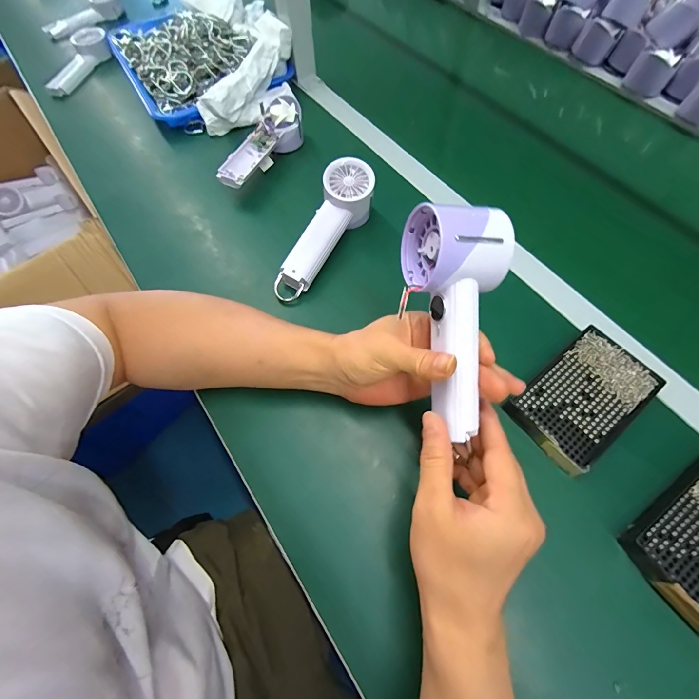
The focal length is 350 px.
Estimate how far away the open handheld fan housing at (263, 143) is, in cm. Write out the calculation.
Endpoints: (216, 174), (301, 116)
Real size ~ 15.3 cm
Size in pixels = sqrt((301 - 216)**2 + (174 - 116)**2) = 103 px
Depth = focal length * real size / size in pixels = 350 * 15.3 / 103 = 52.0 cm
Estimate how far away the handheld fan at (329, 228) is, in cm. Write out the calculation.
Endpoints: (358, 158), (293, 302)
Real size ~ 19.8 cm
Size in pixels = sqrt((358 - 293)**2 + (302 - 158)**2) = 158 px
Depth = focal length * real size / size in pixels = 350 * 19.8 / 158 = 43.9 cm
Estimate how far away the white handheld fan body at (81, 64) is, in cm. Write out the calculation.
Endpoints: (45, 88), (106, 33)
Real size ~ 15.2 cm
Size in pixels = sqrt((106 - 45)**2 + (88 - 33)**2) = 82 px
Depth = focal length * real size / size in pixels = 350 * 15.2 / 82 = 64.9 cm
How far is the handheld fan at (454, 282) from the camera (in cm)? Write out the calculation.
Endpoints: (498, 208), (451, 442)
Real size ~ 17.8 cm
Size in pixels = sqrt((498 - 451)**2 + (442 - 208)**2) = 239 px
Depth = focal length * real size / size in pixels = 350 * 17.8 / 239 = 26.1 cm
